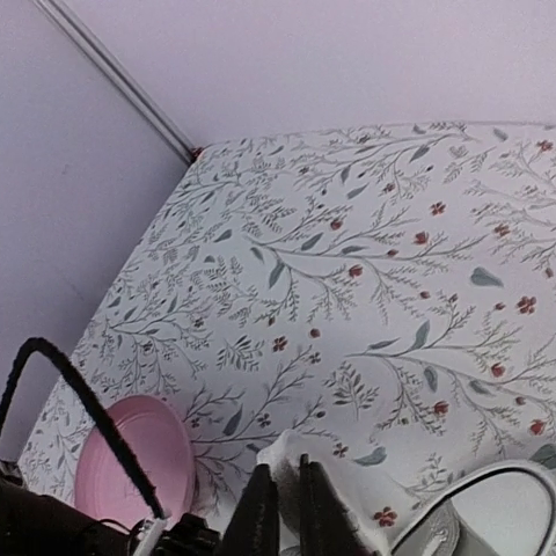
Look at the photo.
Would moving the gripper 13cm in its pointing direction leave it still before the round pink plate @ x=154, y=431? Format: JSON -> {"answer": true}
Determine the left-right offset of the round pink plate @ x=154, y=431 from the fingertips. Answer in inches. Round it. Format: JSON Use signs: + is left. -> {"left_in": 6}
